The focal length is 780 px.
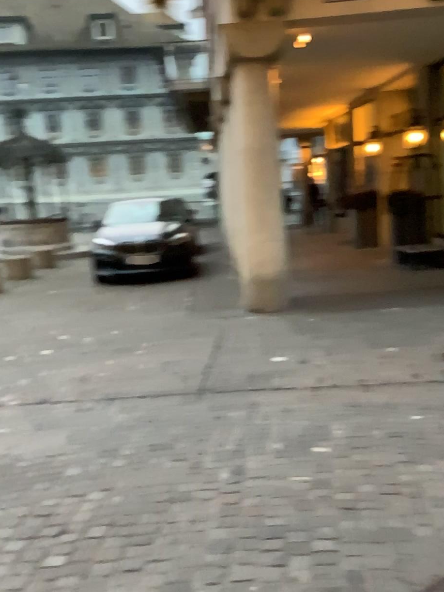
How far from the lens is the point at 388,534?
2.96 meters

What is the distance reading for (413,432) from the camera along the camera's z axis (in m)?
4.06

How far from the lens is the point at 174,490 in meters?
3.57

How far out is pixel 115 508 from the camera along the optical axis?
11.2 ft

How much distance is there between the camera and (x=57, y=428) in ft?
15.2

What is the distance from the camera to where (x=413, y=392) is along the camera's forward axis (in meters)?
4.80

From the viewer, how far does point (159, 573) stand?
281 cm

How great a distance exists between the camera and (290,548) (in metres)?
2.91

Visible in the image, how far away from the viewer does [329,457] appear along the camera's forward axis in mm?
3799
